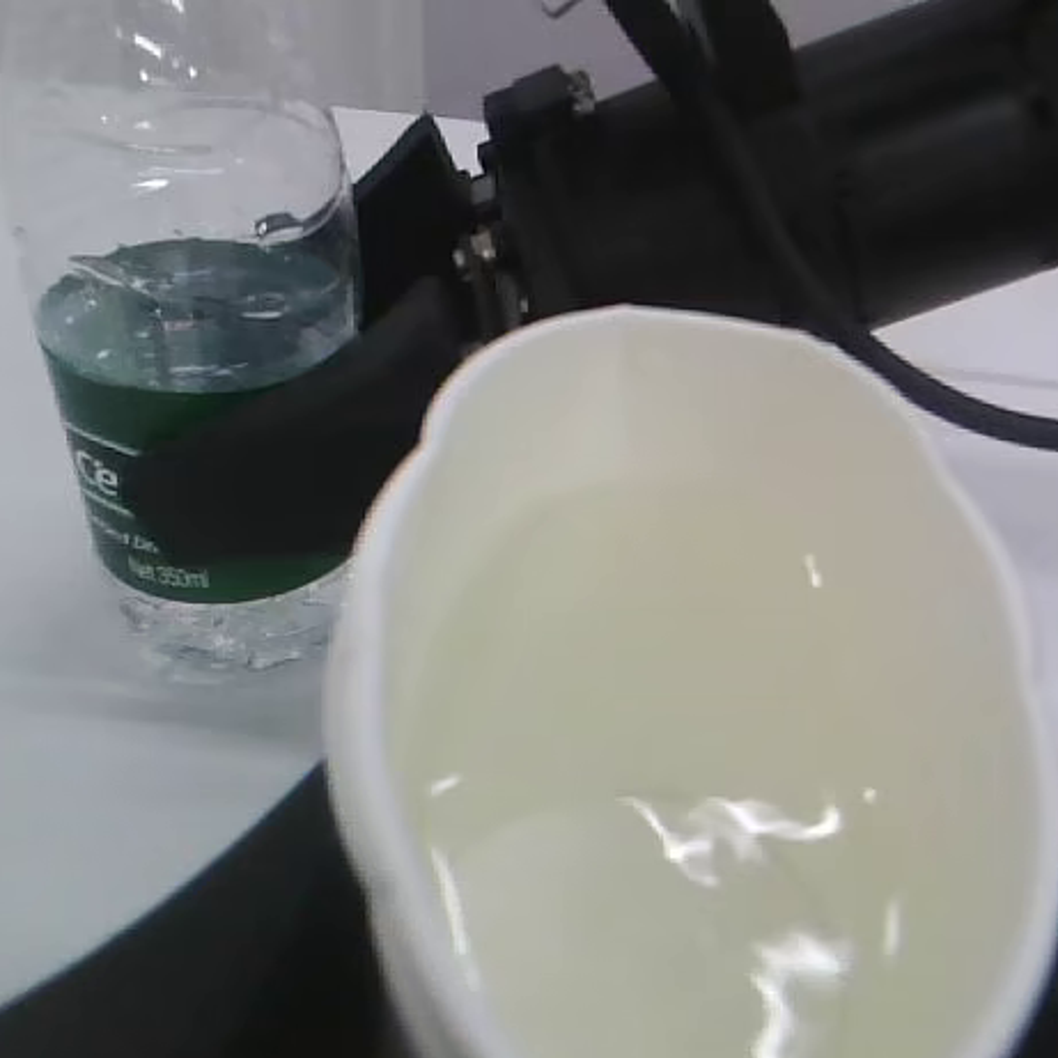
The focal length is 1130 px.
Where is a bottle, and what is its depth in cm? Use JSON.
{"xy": [168, 150], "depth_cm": 17.9}
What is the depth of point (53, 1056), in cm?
6.1
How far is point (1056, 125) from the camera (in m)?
0.19
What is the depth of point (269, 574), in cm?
23.1
